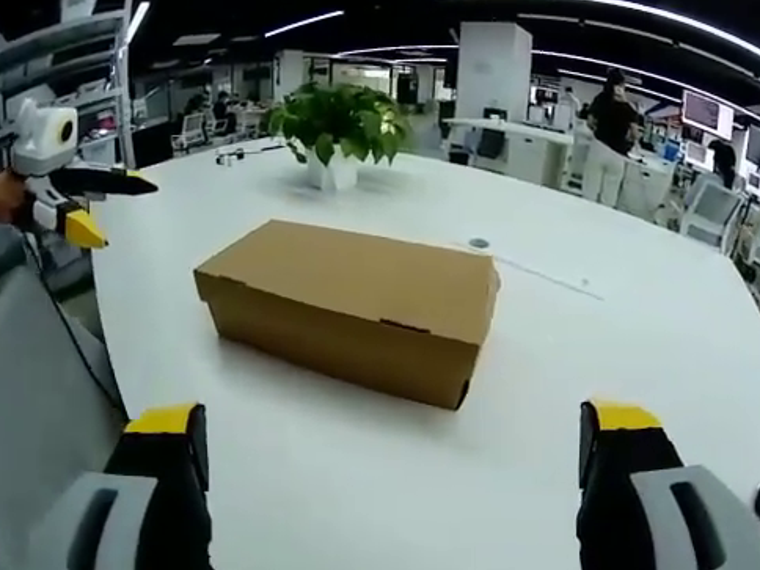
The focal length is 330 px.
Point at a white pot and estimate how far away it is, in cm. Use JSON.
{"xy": [333, 178], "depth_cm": 84.0}
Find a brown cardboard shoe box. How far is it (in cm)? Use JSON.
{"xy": [382, 314], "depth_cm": 26.5}
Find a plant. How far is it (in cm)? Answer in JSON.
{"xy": [357, 120], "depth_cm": 74.3}
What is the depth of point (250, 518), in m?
0.179
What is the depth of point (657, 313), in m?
0.411
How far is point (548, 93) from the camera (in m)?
5.193
